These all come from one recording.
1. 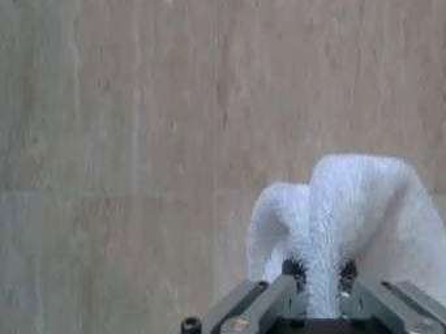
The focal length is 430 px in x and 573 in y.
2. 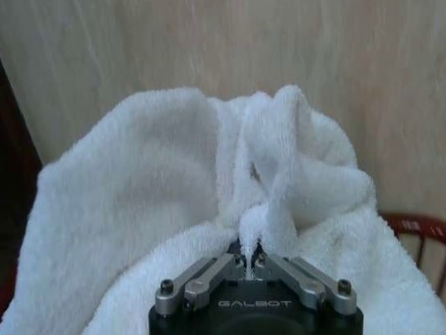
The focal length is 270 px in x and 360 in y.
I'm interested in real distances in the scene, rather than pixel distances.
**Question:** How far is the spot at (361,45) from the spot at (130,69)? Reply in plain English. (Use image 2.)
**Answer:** Around 216 millimetres, point to point.

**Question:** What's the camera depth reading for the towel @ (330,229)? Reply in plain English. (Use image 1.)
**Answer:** Depth: 176 millimetres.

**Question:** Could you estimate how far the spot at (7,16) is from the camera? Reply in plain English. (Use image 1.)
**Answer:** Close to 350 millimetres.

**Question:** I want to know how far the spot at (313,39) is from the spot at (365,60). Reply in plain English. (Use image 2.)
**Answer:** approx 49 millimetres

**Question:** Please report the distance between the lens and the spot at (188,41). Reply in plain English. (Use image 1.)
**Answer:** 327 millimetres, roughly.

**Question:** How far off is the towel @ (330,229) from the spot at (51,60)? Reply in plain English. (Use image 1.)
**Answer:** roughly 257 millimetres

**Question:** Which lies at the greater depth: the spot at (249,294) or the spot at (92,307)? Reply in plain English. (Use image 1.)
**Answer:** The spot at (92,307) is the more distant one.

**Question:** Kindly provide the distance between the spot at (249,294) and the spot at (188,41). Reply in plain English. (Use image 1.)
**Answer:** It comes to 204 millimetres.

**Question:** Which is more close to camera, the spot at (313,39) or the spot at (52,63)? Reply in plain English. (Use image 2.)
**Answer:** The nearer one is the spot at (313,39).

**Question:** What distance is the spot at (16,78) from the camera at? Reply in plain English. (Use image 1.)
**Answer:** It's roughly 351 millimetres from the lens.

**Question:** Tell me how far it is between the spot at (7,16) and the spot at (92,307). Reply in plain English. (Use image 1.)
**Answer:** About 180 millimetres, straight-line.

